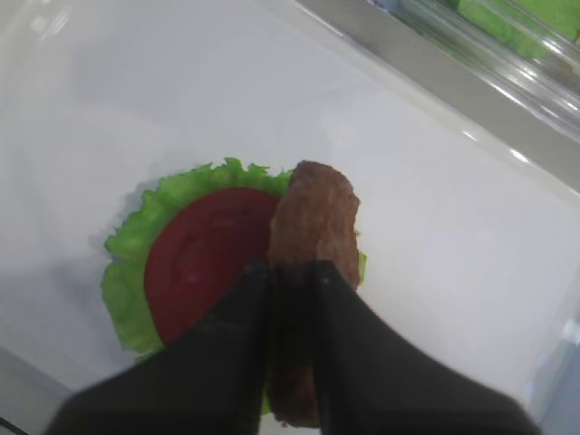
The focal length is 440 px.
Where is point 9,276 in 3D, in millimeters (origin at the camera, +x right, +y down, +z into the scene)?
(-132, 34, 208)

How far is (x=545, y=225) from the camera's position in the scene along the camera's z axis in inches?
9.82

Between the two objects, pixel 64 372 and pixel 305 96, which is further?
pixel 305 96

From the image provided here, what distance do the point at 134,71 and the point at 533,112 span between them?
20.6 centimetres

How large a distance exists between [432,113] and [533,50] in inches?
2.23

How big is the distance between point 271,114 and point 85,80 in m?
0.094

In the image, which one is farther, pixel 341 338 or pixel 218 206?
pixel 218 206

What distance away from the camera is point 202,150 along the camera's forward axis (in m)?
0.228

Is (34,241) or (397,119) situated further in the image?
(397,119)

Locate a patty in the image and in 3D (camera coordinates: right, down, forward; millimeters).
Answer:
(309, 245), at (4, 11, 117)

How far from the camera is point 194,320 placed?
0.605 ft

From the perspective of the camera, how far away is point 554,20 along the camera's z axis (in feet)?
0.742

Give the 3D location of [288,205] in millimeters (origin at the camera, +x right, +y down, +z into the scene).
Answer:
(-1, 0, 123)

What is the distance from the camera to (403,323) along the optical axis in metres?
0.232

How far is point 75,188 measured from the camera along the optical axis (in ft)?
0.712

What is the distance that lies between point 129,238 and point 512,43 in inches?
7.74

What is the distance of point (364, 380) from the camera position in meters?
0.062

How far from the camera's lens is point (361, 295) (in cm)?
23.1
